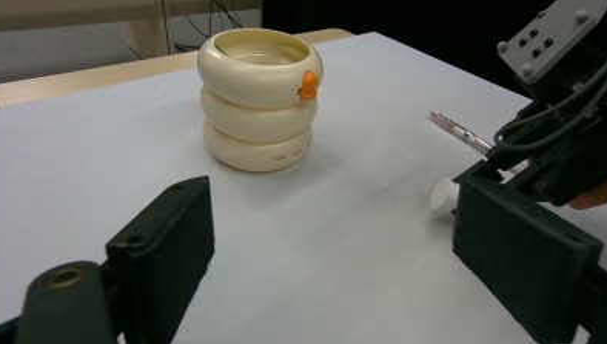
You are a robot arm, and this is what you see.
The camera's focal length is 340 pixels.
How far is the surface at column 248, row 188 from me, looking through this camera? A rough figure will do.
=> ~286 millimeters
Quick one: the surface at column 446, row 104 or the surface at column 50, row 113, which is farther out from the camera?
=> the surface at column 446, row 104
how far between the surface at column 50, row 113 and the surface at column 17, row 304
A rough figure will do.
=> ~214 millimeters
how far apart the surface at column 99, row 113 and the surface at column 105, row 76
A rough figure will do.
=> ~129 millimeters
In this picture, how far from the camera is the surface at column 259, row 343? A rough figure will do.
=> ~191 millimeters
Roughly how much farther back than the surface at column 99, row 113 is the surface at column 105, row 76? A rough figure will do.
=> ~98 millimeters
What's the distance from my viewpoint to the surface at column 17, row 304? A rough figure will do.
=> ~191 millimeters
